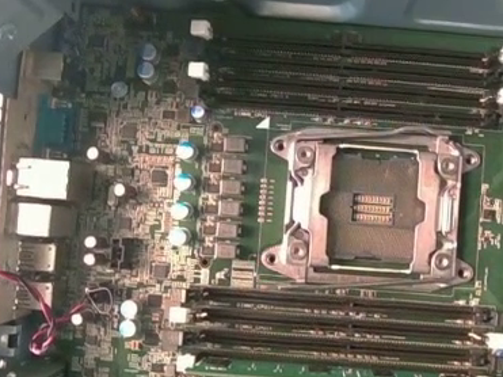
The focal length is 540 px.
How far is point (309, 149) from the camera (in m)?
0.261
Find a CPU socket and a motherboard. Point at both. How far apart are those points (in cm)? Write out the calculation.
CPU socket: pixel (373, 195), depth ≈ 26.3 cm
Motherboard: pixel (328, 209), depth ≈ 26.2 cm
Gap in the image plane ≈ 2.3 cm
Depth gap = 26.3 − 26.2 = 0.1 cm
Distance = √(gap in the image plane² + depth gap²) = √(2.3² + 0.1²) = 2.3 cm
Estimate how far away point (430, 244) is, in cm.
25.9
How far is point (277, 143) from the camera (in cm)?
26.6
